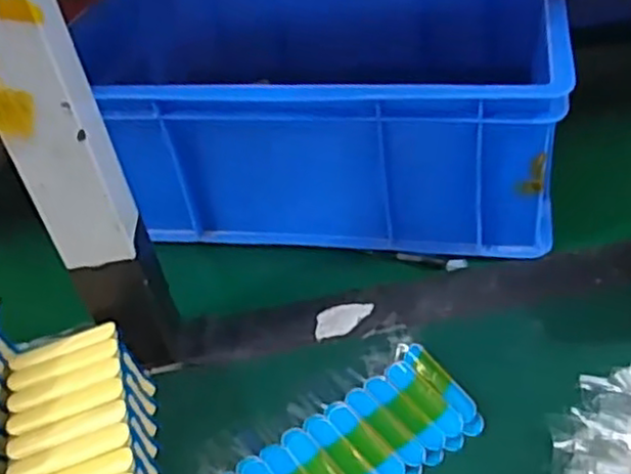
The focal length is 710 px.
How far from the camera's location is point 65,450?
0.382 m

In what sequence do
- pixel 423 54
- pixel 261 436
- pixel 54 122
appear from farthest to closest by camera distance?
pixel 423 54 > pixel 261 436 > pixel 54 122

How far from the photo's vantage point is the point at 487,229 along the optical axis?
51.4 centimetres

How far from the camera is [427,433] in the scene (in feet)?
1.357

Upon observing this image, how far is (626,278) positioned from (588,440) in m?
0.143

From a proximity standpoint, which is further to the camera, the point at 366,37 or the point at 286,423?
the point at 366,37

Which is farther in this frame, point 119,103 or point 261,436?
point 119,103

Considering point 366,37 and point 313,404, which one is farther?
point 366,37

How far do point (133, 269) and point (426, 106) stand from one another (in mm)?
211

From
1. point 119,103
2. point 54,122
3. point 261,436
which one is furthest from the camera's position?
point 119,103

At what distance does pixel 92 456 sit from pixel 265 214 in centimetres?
24.4

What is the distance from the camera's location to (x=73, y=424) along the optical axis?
393 millimetres

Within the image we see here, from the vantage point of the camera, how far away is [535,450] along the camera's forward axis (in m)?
0.402

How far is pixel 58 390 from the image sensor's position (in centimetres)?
41.5

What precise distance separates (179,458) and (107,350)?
0.258 feet

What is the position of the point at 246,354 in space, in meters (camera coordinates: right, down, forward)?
(-0.046, 0.081, 0.492)

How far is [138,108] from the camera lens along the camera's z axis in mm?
501

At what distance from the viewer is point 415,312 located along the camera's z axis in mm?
496

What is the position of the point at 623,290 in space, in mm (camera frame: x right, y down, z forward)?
(213, 37, 481)

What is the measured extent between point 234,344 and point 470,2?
0.423m

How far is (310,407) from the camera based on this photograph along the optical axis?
44.8cm

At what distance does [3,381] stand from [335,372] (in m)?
0.199

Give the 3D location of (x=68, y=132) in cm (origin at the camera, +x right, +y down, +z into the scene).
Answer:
(-12.6, -5.4, 37.0)
